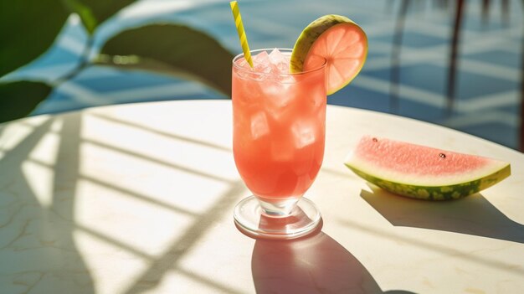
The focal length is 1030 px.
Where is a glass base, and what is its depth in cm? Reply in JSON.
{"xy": [276, 223], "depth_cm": 84.5}
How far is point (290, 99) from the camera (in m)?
0.808
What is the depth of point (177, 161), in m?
0.958
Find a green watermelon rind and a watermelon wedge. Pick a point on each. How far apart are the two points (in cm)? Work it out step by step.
Green watermelon rind: at (435, 190), depth ≈ 87.6 cm
Watermelon wedge: at (423, 169), depth ≈ 90.7 cm
Offset across the image ≈ 1.8 cm
Depth offset = 90.7 - 87.6 = 3.1 cm
Straight-line distance = √(offset across the image² + depth offset²) = √(1.8² + 3.1²) = 3.6 cm
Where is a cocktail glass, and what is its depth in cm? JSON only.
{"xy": [277, 146], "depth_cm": 81.5}
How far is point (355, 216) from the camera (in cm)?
86.0
